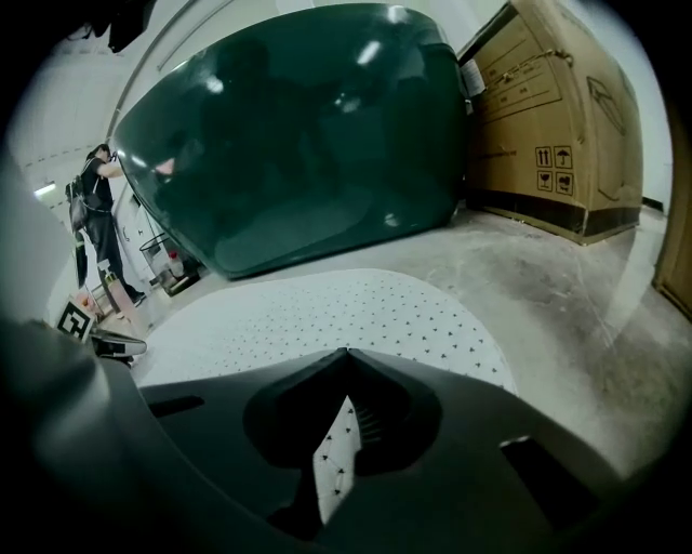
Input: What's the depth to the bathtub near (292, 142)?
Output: About 24.7 centimetres from the camera.
